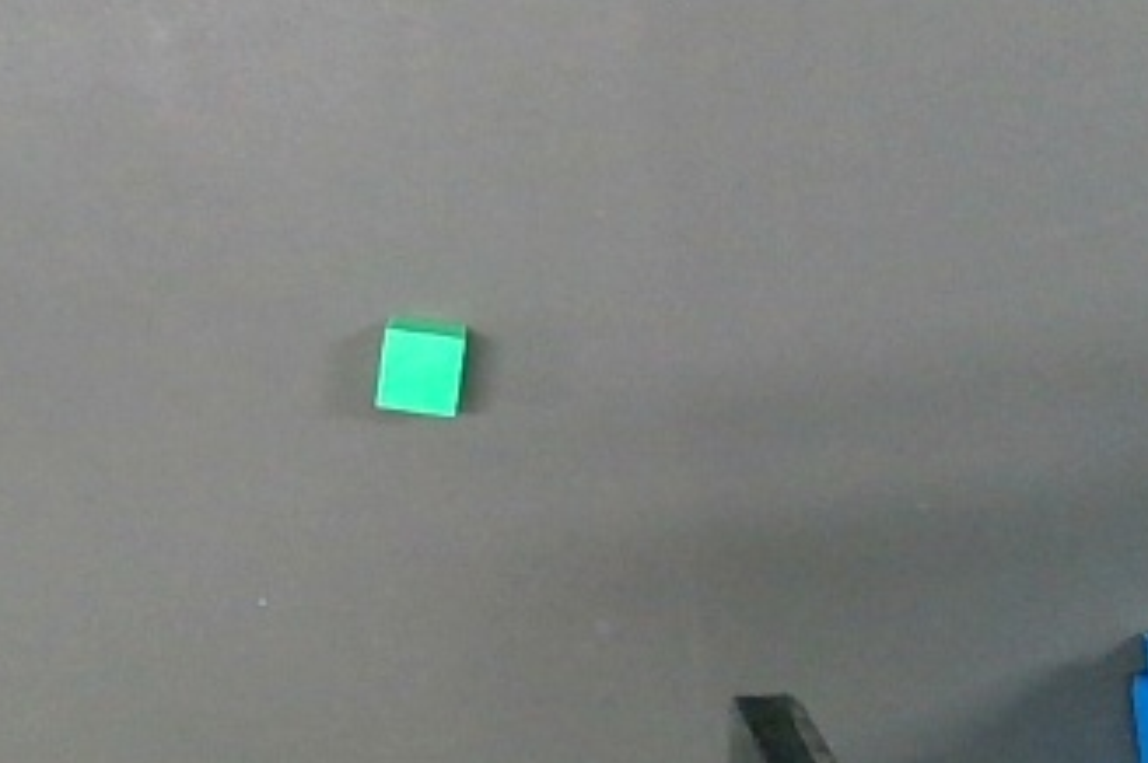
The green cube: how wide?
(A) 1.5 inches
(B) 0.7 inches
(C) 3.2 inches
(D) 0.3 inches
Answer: (A)
